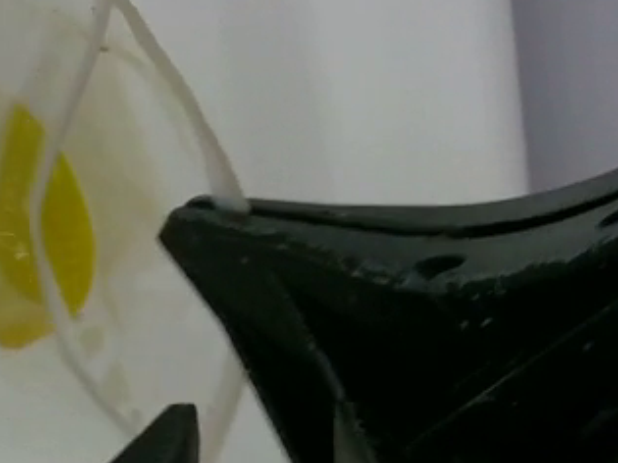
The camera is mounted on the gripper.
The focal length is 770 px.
(1) I want to know how far the point at [6, 236] is from the point at [303, 305]. Use cm. Leave out the unit.
Solution: 19.4
(2) From the camera's point of view, is the point at [303, 305] or the point at [99, 340] farther away?
Solution: point at [99, 340]
(3) Checking: how far is the point at [99, 340] from the point at [320, 159], in cm? Leave out the unit.
Solution: 19.5
